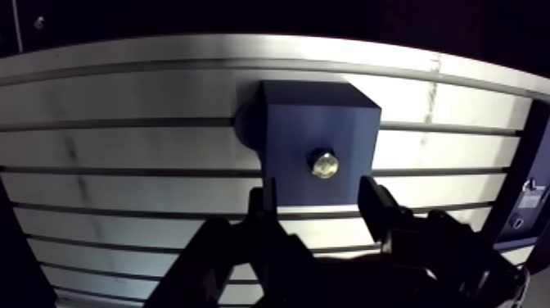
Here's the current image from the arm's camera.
Input: Camera-to-pixel <150, 43> range? Answer in a sentence.
Output: The z-distance from the camera to pixel <150, 43> is 23.0 cm.
Input: distance from camera to the blue block at <319, 123>? Answer in a sentence.
Output: The distance between the lens and the blue block at <319, 123> is 19.4 cm.
Input: Compute the depth of the bolt at <325, 164> in camera coordinates. Answer in a sentence.
Output: Relative to the camera, the bolt at <325, 164> sits at a depth of 19.7 cm.
Input: How far would I have to move to get from pixel <150, 43> to the bolt at <325, 164> in a straight line? Answer in a sentence.
Output: The distance from pixel <150, 43> to the bolt at <325, 164> is 16.6 cm.
Input: Need depth of pixel <61, 182> from the camera. Answer in a sentence.
Output: Pixel <61, 182> is at a depth of 28.3 cm.
